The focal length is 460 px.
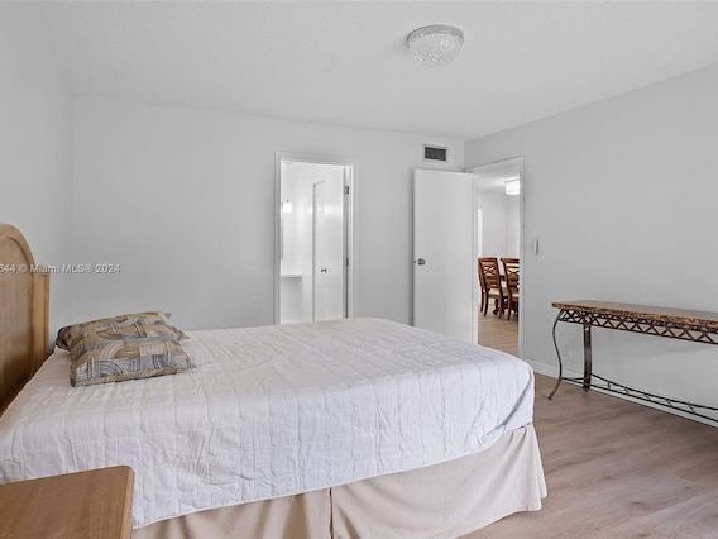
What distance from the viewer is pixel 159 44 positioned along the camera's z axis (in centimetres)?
274

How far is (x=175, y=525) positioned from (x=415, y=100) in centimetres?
335

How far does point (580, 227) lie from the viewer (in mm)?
3916

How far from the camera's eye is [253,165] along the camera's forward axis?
13.7ft

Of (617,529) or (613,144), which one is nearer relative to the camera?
(617,529)

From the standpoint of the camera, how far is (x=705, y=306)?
3.05m

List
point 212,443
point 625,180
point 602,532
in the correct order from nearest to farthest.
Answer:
point 212,443, point 602,532, point 625,180

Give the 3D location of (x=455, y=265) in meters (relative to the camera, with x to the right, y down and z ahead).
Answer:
(1.06, -0.05, 4.99)

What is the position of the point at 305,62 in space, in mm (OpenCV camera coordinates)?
(-352, -1354, 2991)

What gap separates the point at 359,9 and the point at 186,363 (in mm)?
1914

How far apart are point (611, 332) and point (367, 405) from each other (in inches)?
109

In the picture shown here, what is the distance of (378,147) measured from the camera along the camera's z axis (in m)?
4.71

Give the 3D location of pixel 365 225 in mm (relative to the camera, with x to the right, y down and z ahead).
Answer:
(71, -446, 4660)

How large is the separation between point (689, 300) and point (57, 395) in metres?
3.69

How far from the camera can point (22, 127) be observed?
80.6 inches

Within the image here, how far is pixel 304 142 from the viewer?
172 inches

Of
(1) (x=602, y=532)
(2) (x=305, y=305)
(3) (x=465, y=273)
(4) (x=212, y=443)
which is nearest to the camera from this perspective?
(4) (x=212, y=443)

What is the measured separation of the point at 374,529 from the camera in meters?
1.75

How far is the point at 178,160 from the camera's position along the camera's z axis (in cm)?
392

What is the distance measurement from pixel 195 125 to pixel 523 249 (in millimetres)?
3253

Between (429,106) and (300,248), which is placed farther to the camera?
(300,248)

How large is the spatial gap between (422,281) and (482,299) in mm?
3700

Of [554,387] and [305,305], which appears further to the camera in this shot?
[305,305]
